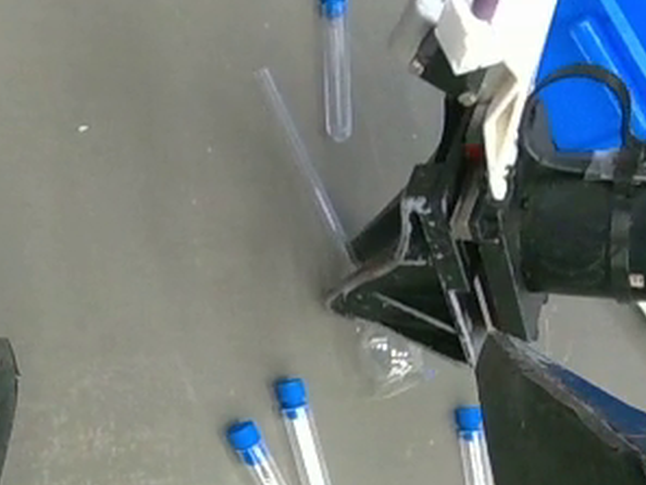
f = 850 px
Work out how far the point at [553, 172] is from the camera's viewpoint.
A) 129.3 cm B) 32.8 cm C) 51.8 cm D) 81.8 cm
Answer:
B
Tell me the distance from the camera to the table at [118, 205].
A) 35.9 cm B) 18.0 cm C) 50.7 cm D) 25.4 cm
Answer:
A
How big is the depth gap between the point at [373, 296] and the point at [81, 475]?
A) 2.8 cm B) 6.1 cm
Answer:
B
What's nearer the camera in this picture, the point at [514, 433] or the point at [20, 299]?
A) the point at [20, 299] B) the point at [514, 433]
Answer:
B
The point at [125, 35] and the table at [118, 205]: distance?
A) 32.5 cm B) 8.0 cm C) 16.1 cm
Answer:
B
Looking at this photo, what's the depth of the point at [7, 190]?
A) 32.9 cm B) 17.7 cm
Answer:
A
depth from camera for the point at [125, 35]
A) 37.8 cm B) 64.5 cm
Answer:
A
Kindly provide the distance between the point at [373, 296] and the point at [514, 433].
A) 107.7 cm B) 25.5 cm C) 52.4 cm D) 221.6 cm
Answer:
B
